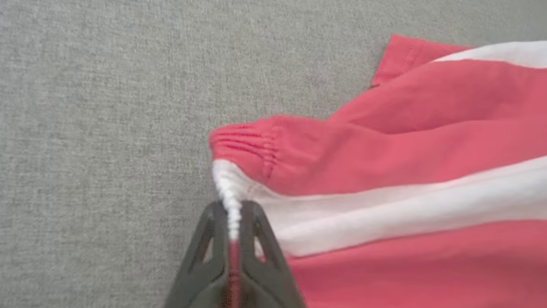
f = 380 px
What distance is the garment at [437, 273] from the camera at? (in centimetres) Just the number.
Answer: 14.1
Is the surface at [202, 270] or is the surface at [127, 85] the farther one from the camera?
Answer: surface at [127, 85]
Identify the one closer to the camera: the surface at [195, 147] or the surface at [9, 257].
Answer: surface at [9, 257]
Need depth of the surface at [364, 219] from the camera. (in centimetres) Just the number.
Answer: 13.0
